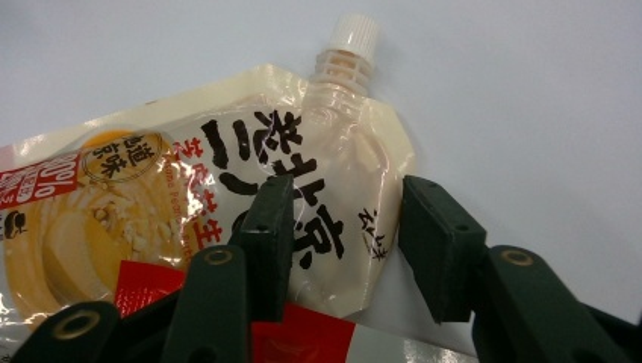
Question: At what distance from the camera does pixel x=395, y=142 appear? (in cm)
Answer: 11.4 cm.

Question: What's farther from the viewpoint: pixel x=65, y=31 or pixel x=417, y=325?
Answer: Pixel x=65, y=31.

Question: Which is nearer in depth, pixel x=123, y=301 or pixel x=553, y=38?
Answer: Pixel x=123, y=301.

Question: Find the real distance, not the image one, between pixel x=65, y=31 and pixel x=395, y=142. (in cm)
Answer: 15.5 cm.

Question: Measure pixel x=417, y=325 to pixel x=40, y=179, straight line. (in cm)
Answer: 12.5 cm.

